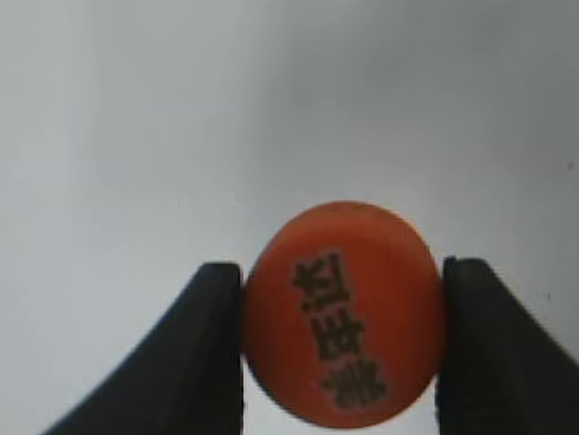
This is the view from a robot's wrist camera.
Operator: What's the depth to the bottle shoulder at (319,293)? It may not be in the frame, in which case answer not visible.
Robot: not visible
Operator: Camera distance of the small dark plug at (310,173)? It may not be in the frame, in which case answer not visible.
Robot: not visible
Operator: If I'm looking through this camera, how far away is the small orange cap at (344,311)? It may not be in the frame, in which case answer not visible.
Robot: About 10.6 cm.
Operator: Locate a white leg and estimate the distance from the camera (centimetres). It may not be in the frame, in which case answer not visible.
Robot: not visible
